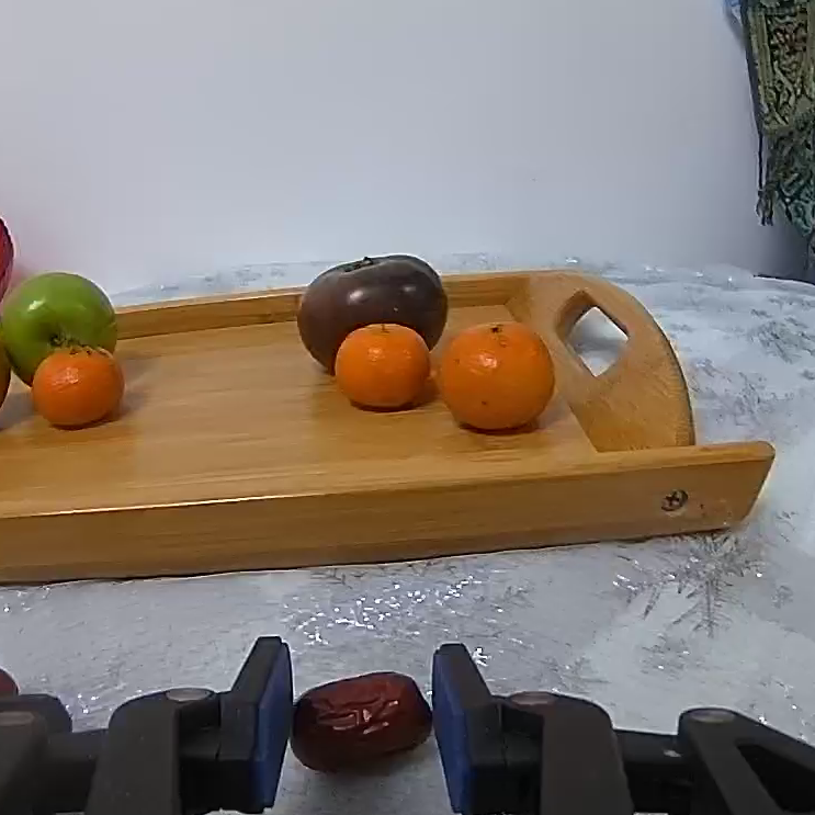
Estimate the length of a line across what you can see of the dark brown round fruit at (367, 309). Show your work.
Real size ≈ 6.7 cm
Edge pixels: (298, 328), (444, 290)
Size in the image = √((444 - 298)² + (328 - 290)²) = 151 px
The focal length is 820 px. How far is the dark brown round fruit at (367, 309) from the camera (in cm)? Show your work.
Depth = focal length · real size / size in the image = 820 · 6.7 / 151 = 36.4 cm
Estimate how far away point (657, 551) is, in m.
0.230
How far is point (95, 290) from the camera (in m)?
0.373
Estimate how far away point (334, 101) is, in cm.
70.5
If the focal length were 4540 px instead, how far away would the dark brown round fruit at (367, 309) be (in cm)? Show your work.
Depth = focal length · real size / size in the image = 4540 · 6.7 / 151 = 201.4 cm
